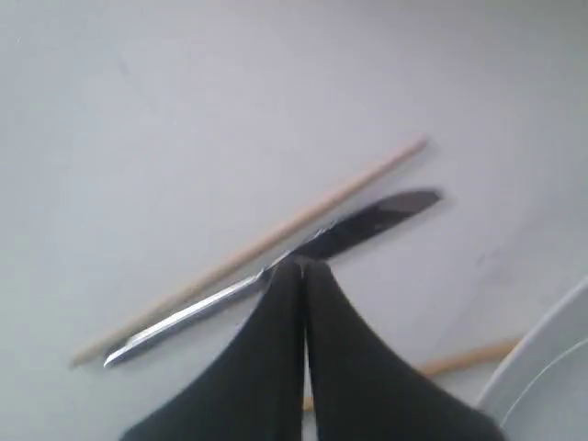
Q: From the camera's view, a person staring at the wooden chopstick at (257,245) hears 'look at the steel knife at (363,228)'. Which way do they turn, left or right?
A: right
Q: To narrow the gap between the steel knife at (363,228) and the wooden chopstick at (257,245) by nudging only the wooden chopstick at (257,245), which side of the wooden chopstick at (257,245) do you touch, right or left, in the camera's view?
A: left
